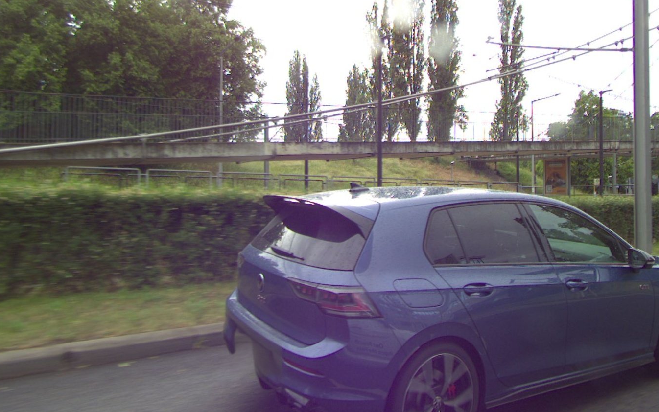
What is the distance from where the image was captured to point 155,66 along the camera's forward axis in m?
34.2

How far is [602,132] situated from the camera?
24301mm

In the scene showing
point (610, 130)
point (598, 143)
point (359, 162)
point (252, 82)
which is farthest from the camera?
point (359, 162)

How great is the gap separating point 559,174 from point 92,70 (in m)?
30.0

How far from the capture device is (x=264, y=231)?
232 cm

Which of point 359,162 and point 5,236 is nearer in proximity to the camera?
point 5,236

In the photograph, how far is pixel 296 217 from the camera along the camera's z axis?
2449 millimetres

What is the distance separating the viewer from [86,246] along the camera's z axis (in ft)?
19.4

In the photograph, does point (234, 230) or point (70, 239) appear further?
point (70, 239)

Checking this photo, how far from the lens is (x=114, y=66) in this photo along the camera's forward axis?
31.3 m

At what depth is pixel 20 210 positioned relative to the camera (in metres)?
5.41

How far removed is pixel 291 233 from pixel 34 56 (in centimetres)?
3437

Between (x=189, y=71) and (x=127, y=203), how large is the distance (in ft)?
104

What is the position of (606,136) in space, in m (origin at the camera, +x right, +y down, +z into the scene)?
(14.01, -3.41, 24.31)

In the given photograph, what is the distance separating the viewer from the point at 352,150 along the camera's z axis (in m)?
17.4

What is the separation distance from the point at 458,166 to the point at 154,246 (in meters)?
59.7

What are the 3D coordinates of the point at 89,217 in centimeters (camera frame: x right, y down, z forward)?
(-305, 13, 612)

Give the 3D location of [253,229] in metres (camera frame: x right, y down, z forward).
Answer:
(-0.36, 0.11, 2.32)

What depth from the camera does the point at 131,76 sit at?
32.1 metres

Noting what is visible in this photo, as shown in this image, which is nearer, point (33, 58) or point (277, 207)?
point (277, 207)

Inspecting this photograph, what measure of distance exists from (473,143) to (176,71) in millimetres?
25303

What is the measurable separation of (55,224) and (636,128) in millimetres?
10487

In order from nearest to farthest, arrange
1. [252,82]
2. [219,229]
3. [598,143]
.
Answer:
[219,229] → [598,143] → [252,82]
